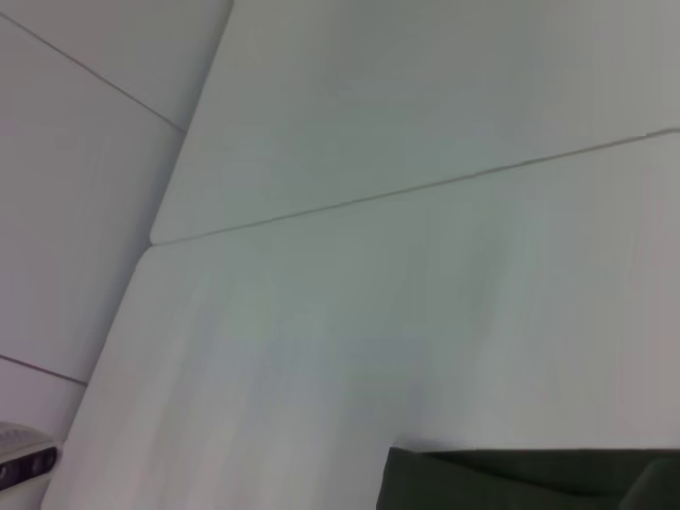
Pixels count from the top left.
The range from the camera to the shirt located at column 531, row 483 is 13.8 inches.
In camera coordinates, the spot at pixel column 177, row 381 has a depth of 26.4 inches.
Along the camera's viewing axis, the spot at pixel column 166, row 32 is 37.5 inches out.
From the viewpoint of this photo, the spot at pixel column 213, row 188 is 32.0 inches away.
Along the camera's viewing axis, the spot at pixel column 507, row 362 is 15.7 inches out.
